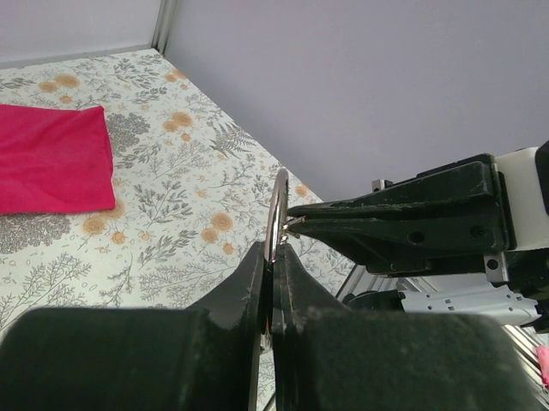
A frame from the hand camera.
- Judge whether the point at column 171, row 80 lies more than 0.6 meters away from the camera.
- Yes
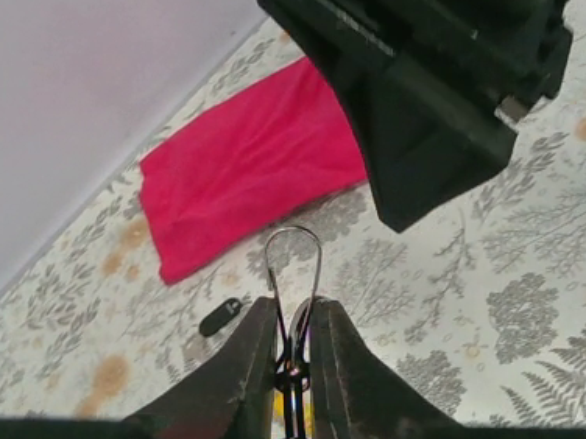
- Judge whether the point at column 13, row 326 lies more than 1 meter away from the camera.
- No
